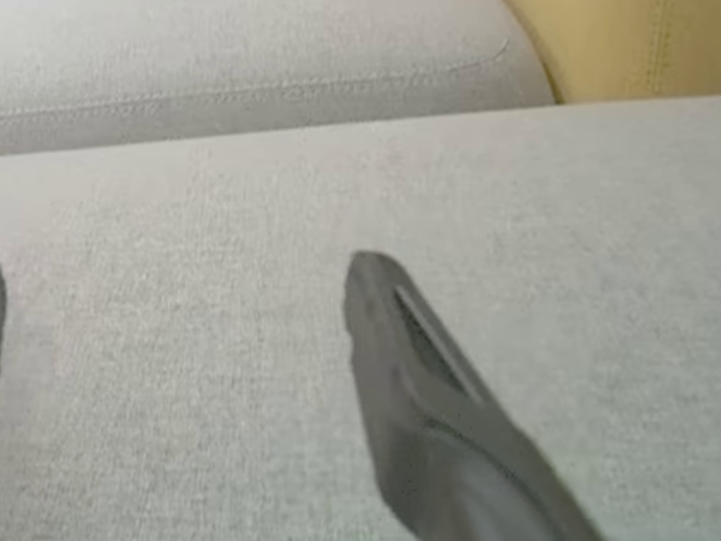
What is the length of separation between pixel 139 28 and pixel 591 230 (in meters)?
0.438

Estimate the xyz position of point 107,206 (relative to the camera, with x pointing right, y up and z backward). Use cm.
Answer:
(-10.6, 2.6, -34.6)

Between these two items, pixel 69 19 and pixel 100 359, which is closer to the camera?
pixel 100 359

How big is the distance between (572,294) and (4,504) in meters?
0.179

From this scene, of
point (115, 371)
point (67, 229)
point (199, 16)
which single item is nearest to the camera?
point (115, 371)

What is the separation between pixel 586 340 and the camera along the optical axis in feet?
0.862

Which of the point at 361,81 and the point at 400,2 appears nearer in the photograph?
the point at 361,81

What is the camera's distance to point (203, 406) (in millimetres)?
240

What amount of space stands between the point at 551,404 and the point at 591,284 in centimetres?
5.8

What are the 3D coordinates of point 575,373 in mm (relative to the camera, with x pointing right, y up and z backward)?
(57, -28, -251)

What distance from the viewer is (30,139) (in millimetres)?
577

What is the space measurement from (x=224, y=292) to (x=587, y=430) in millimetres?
117

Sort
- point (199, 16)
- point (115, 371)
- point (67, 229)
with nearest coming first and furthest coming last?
point (115, 371), point (67, 229), point (199, 16)

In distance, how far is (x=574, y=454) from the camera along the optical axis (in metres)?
0.228

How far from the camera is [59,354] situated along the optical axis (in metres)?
0.259

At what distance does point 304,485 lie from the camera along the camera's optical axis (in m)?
0.218

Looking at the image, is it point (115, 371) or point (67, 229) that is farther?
point (67, 229)

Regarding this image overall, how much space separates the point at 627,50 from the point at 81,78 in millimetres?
367

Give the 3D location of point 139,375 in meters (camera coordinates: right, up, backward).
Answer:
(-0.066, -0.032, -0.250)

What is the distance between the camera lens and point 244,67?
23.26 inches

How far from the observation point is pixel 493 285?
285 mm

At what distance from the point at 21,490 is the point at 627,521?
0.147 metres

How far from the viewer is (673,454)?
0.228 meters
